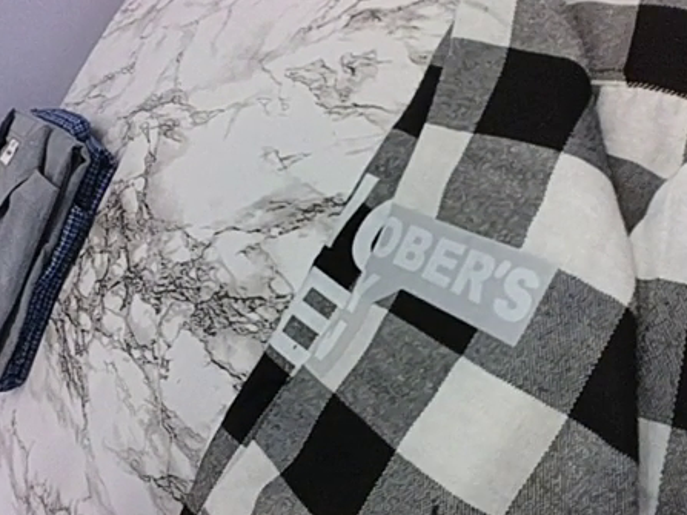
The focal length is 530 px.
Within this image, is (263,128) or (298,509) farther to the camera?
(263,128)

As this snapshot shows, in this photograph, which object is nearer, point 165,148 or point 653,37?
point 653,37

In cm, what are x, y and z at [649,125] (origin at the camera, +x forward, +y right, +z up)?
(16.4, 10.8, 4.9)

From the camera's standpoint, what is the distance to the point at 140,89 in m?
0.424

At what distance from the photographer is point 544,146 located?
0.156 meters

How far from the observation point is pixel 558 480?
123mm

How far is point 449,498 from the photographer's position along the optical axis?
0.136 metres

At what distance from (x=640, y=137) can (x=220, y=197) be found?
22.0 centimetres

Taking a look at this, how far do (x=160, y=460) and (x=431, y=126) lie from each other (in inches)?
8.35

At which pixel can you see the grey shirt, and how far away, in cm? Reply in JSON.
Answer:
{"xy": [11, 228], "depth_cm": 36.4}

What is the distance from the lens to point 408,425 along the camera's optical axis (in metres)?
0.155

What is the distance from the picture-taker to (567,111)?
0.512 ft

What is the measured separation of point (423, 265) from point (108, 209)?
0.287 meters

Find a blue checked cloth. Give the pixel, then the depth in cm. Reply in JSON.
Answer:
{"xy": [57, 265], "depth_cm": 37.4}

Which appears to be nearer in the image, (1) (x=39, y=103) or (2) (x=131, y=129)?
(2) (x=131, y=129)

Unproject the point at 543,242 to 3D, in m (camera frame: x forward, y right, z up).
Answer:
(0.149, 0.059, 0.005)

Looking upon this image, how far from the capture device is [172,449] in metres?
0.253

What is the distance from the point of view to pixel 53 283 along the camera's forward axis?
38.0 centimetres

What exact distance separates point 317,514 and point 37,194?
0.322 m
